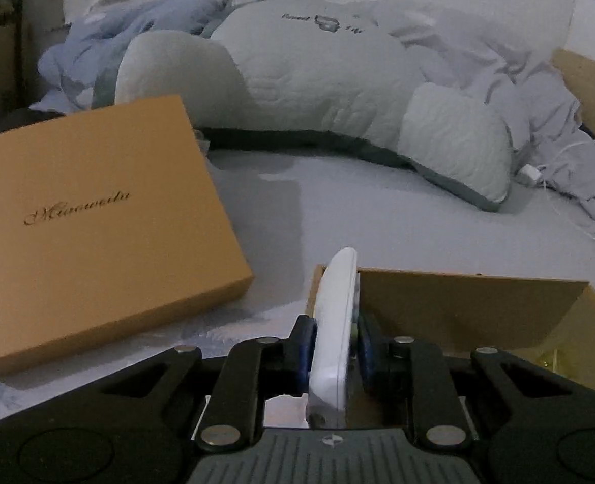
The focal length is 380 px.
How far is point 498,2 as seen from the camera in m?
1.104

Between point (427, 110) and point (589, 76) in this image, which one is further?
point (589, 76)

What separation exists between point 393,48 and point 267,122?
31.5 centimetres

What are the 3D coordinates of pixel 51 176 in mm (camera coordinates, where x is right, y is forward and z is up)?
(-280, 360, 71)

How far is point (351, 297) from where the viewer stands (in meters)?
0.136

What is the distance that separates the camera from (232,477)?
4.9 cm

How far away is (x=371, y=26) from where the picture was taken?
2.366 feet

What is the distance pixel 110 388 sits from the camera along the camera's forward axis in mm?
75

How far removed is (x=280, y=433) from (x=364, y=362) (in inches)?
2.05

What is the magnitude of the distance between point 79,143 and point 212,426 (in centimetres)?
43.2

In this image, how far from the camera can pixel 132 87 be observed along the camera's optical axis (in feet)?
1.558

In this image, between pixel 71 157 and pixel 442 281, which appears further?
pixel 71 157

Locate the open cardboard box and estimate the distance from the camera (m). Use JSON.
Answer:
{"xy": [477, 299], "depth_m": 0.322}

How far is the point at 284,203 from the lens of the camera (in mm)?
586

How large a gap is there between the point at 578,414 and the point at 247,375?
73 millimetres

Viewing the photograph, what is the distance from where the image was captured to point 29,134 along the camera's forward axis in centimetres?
37.0

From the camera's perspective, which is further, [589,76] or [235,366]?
[589,76]

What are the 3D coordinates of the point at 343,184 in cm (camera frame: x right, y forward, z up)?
(8.1, 66.4, 10.2)
